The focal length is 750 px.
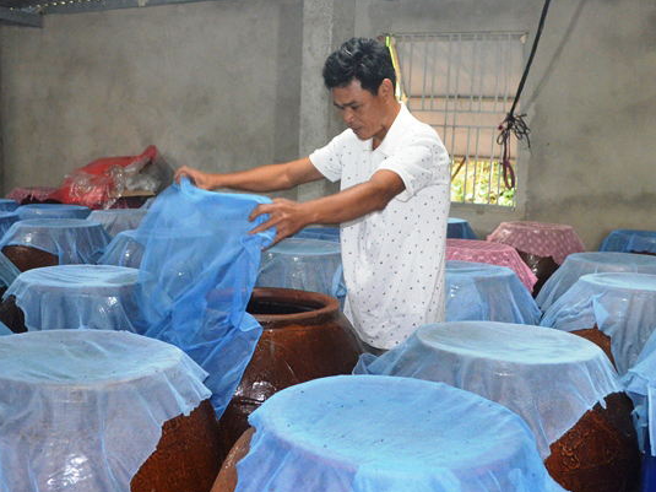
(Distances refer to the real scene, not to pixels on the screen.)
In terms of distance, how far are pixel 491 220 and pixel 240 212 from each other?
6.29 m

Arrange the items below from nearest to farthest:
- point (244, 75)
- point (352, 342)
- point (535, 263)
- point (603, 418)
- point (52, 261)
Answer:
point (603, 418)
point (352, 342)
point (52, 261)
point (535, 263)
point (244, 75)

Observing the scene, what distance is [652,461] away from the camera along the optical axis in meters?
2.23

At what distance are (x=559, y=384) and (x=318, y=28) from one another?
5.70 metres

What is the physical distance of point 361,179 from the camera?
8.74 feet

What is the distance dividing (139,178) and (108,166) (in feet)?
1.37

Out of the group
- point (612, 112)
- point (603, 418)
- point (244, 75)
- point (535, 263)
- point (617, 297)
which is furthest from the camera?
point (244, 75)

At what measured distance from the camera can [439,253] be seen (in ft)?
8.41

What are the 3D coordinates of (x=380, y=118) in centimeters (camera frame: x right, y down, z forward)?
(17, -42, 251)

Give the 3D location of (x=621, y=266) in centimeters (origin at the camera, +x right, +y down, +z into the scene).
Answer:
(160, 12, 420)

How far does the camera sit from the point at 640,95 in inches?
299

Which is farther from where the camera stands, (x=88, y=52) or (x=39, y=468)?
(x=88, y=52)

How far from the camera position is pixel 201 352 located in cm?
233

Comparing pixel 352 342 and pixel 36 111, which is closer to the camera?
pixel 352 342

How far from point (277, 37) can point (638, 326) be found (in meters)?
6.92

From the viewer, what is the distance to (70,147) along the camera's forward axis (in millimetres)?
10735

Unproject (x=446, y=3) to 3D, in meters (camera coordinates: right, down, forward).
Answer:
(1.27, -2.62, 8.16)

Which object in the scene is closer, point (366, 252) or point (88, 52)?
point (366, 252)

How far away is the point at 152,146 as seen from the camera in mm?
9677

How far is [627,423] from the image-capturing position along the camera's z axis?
88.7 inches

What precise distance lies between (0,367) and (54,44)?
10058 mm

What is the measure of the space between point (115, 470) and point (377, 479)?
2.30 ft

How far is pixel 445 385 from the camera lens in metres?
1.80
